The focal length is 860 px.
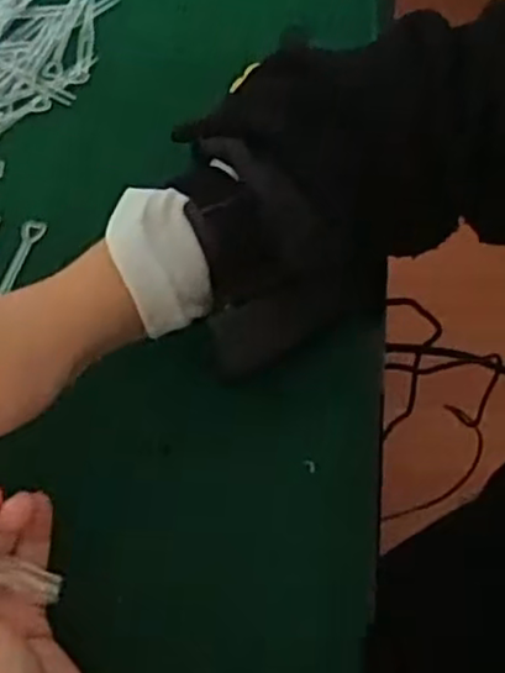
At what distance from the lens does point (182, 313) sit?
390mm

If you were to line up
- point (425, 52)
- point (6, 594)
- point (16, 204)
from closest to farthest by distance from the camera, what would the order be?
1. point (6, 594)
2. point (425, 52)
3. point (16, 204)

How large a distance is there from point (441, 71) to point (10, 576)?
0.31 meters

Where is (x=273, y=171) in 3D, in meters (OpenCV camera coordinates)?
(0.009, -0.074, 0.376)

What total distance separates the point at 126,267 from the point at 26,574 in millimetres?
129

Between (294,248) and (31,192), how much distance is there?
175mm

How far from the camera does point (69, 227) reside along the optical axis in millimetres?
468

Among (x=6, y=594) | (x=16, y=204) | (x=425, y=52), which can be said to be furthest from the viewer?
(x=16, y=204)

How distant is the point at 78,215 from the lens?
1.541ft

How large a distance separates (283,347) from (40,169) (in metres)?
0.19

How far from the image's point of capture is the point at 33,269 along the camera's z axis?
0.46 metres

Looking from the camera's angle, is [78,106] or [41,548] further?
[78,106]

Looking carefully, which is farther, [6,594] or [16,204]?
[16,204]

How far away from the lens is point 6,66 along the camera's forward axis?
50.7 centimetres

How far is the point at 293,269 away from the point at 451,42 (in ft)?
0.48

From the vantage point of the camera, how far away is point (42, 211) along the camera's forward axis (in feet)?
1.55

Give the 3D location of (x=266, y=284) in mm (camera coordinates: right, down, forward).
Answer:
(6, -23, 382)

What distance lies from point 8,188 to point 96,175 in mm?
48

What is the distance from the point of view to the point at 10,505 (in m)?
0.36

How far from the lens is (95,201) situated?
47.4cm

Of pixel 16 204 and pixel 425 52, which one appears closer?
pixel 425 52

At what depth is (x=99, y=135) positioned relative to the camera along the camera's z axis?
0.49 metres

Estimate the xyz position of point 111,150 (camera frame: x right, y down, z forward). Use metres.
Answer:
(-0.080, -0.106, 0.487)
